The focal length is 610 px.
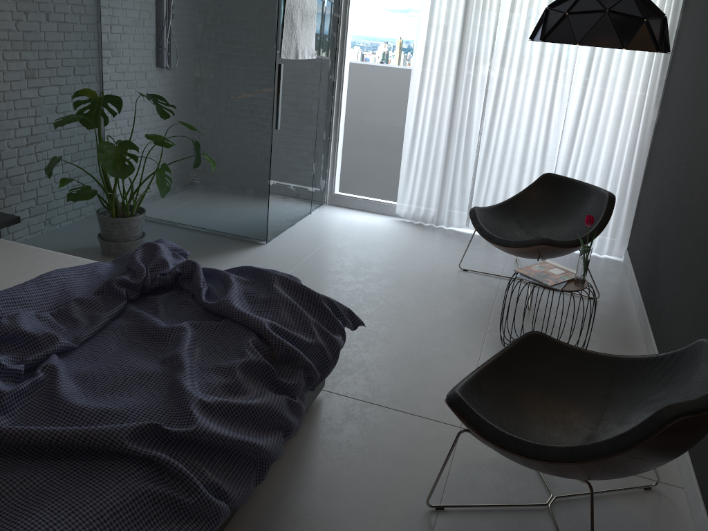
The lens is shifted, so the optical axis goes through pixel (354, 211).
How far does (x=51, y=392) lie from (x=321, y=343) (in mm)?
849

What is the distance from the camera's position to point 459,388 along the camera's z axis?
2081 millimetres

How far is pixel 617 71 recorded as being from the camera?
14.5 ft

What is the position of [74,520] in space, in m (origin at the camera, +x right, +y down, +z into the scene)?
(-0.59, 0.65, 1.29)

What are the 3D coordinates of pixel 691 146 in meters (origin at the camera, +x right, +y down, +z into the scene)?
(1.78, -0.34, 3.22)

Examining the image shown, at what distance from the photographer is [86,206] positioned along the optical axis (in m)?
4.60

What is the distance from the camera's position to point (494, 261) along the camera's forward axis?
449cm

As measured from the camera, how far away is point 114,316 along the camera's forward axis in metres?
2.13

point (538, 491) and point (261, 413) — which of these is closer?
point (261, 413)

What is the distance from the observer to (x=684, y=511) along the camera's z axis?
2201 millimetres

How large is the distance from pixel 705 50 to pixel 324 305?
2581 millimetres

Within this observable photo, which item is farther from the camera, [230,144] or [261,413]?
[230,144]

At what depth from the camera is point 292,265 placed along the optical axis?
13.4ft

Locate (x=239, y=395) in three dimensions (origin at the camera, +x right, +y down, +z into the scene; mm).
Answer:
(-332, 537, 1774)

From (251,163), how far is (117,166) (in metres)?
1.07

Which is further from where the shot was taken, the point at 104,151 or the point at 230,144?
the point at 230,144

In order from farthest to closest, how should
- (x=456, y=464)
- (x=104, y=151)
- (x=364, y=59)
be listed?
(x=364, y=59) > (x=104, y=151) > (x=456, y=464)

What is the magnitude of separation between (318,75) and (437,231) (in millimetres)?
1582

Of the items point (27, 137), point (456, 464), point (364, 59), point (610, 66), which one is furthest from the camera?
point (364, 59)

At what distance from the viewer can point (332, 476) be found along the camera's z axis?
222 centimetres

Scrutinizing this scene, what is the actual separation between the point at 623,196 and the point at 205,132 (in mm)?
3122

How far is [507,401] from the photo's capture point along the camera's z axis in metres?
2.24

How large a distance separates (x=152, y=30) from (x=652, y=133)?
3.65 meters
